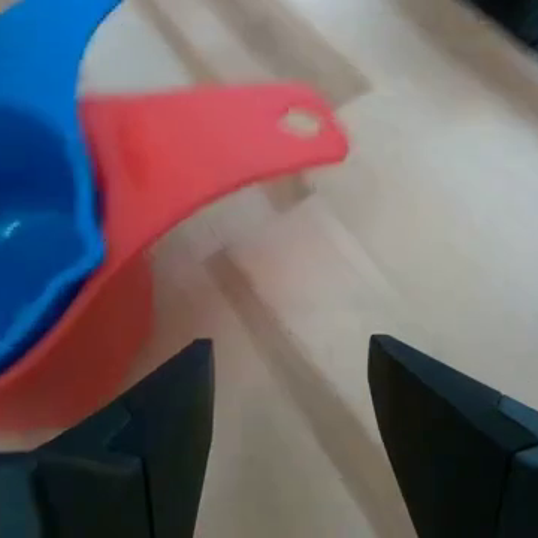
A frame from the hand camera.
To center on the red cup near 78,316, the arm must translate left.
